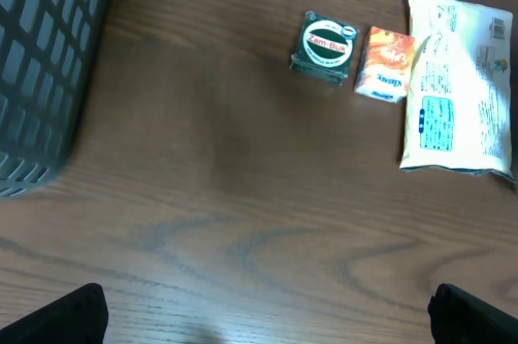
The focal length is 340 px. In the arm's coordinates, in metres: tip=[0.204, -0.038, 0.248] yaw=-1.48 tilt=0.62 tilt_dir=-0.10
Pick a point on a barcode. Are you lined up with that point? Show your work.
Barcode: at (497, 24)
Spot straight below the gripper: (230, 256)
Gap right in the picture ≈ 0.293 m
Gap up in the picture ≈ 0.264 m
Picture right, in the arm's axes = (cos(yaw), sin(yaw)) = (cos(-1.48), sin(-1.48)) = (0.091, -0.996)
Picture up, in the arm's axes = (-sin(yaw), cos(yaw)) = (0.996, 0.091)
Move = gap right × picture right + gap up × picture up = 0.293 × (0.091, -0.996) + 0.264 × (0.996, 0.091) = (0.290, -0.268) m
Goal = tip + move = (0.204, -0.038) + (0.290, -0.268) = (0.494, -0.306) m
Distance to move = √(0.290² + (-0.268)²) = 0.395 m
Lined up (within 0.02 m)? 0.395 ≥ 0.02, so no
